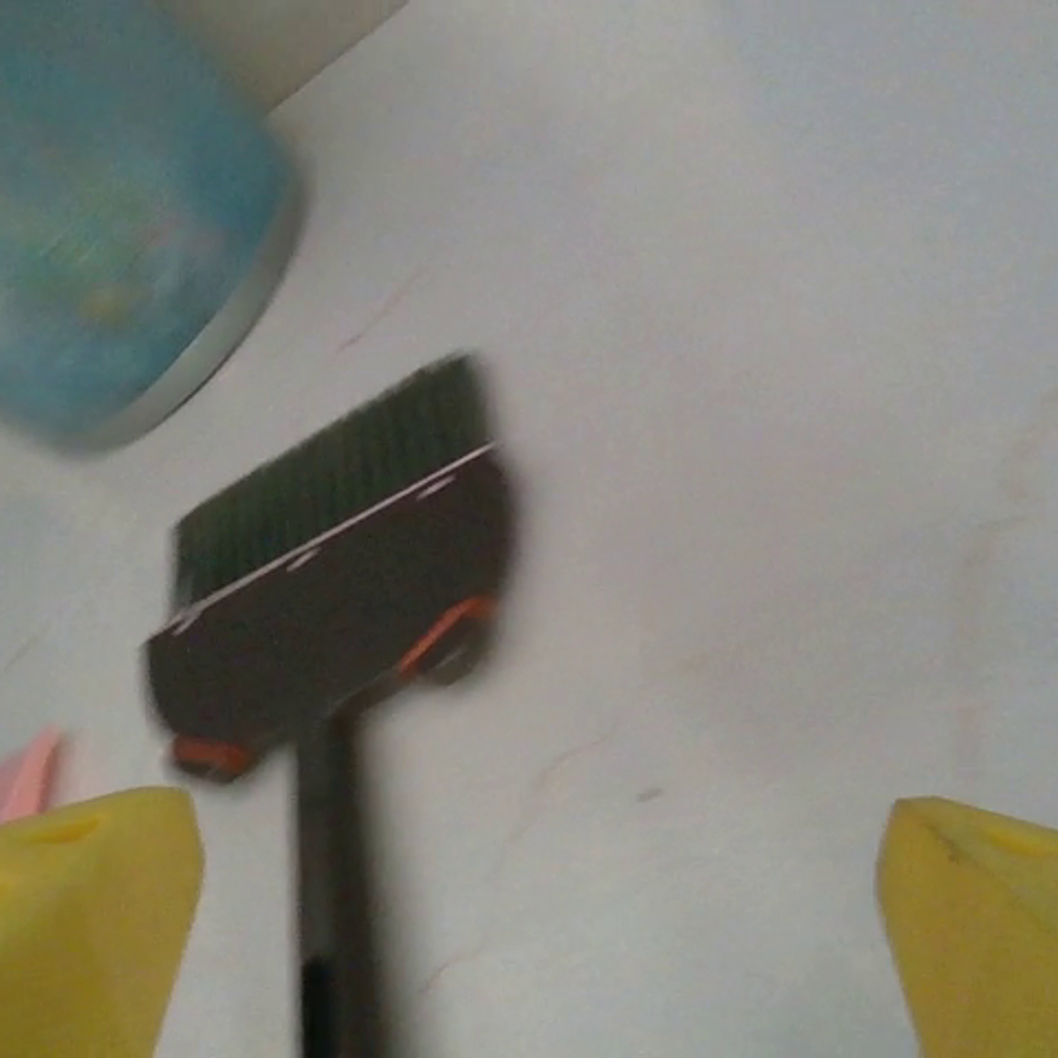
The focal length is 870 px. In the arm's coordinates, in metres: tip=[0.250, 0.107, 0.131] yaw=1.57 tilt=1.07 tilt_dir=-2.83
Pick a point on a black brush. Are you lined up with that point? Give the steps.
Black brush: at (336, 585)
Spot straight below the gripper: (814, 930)
Offset right in the picture ≈ -0.133 m
Offset up in the picture ≈ 0.107 m
Picture right, in the arm's axes = (cos(yaw), sin(yaw)) = (cos(1.57), sin(1.57)) = (0.001, 1.000)
Picture up, in the arm's axes = (-sin(yaw), cos(yaw)) = (-1.000, 0.001)
Move = offset right × picture right + offset up × picture up = -0.133 × (0.001, 1.000) + 0.107 × (-1.000, 0.001) = (-0.107, -0.133) m
Target = tip + move = (0.250, 0.107) + (-0.107, -0.133) = (0.143, -0.026) m
Length of the move = √((-0.107)² + (-0.133)²) = 0.171 m
Lined up (within 0.02 m)? 0.171 ≥ 0.02, so no
